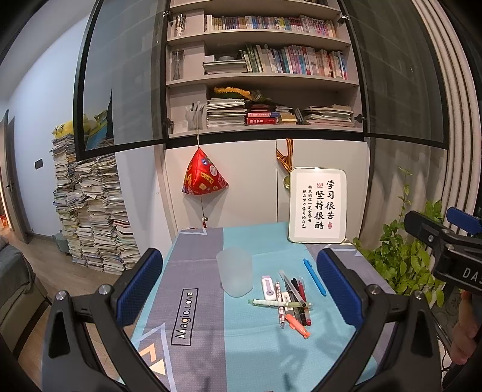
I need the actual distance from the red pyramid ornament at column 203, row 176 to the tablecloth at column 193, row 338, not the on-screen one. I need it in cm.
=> That's roughly 56.4 cm.
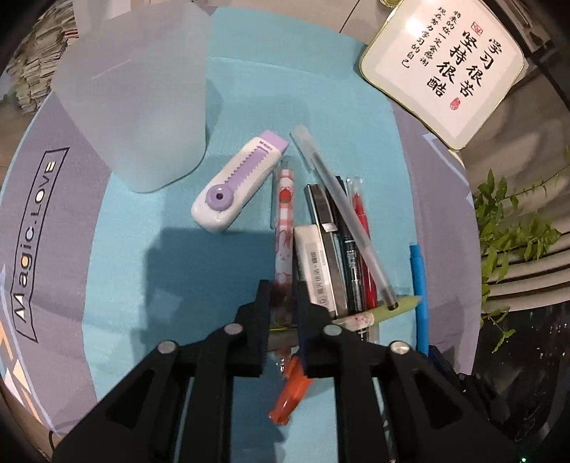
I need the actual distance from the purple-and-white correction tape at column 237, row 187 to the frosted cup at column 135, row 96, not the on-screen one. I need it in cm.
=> That's roughly 7.8 cm.
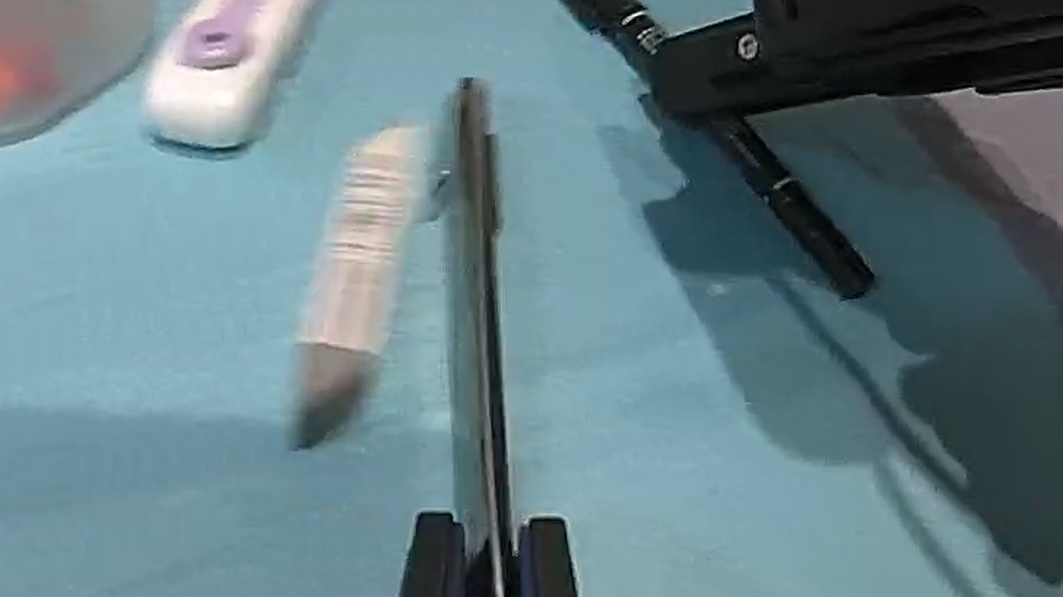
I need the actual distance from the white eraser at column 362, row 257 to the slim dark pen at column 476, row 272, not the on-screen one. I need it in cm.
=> That's roughly 2.3 cm.
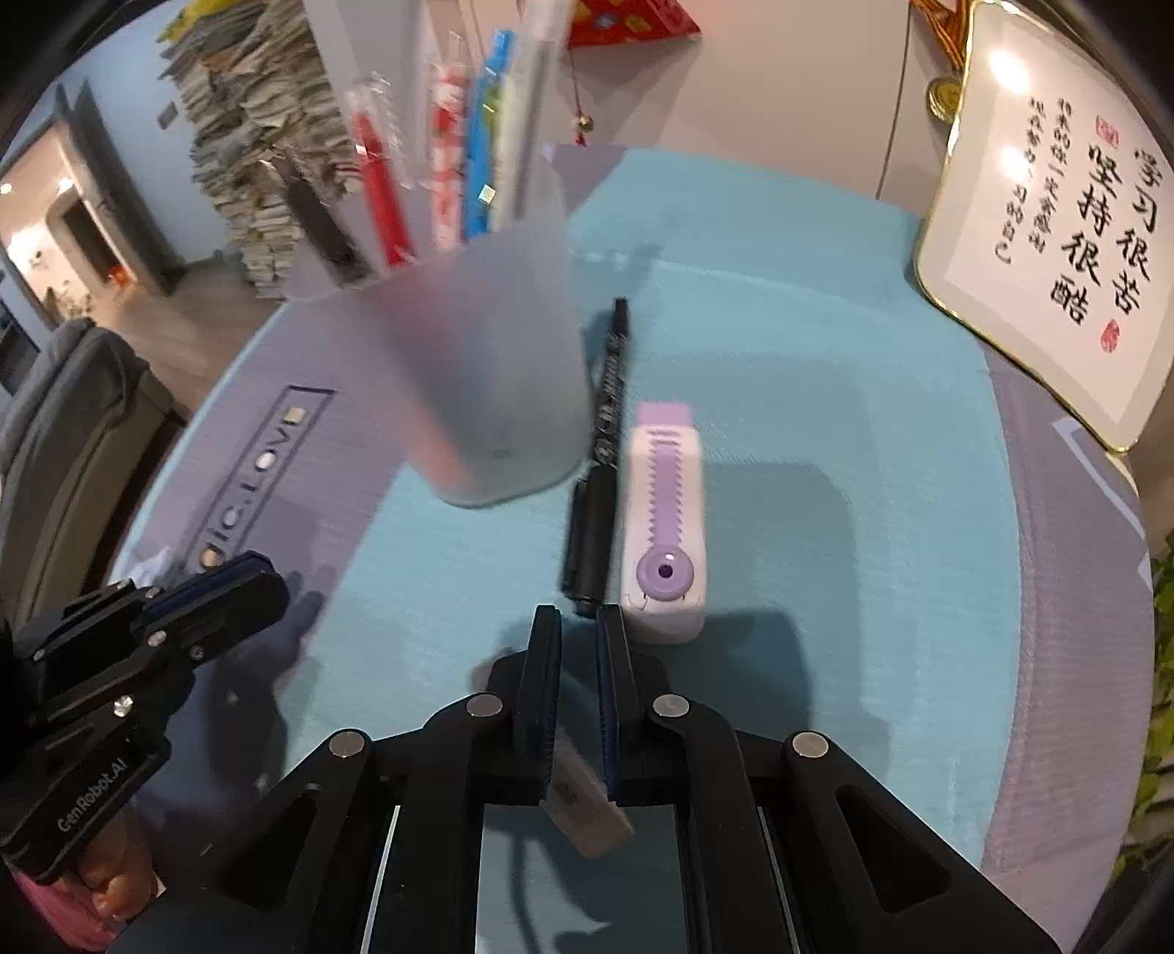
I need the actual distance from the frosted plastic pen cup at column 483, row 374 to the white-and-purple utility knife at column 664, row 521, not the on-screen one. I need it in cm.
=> That's roughly 6.3 cm.
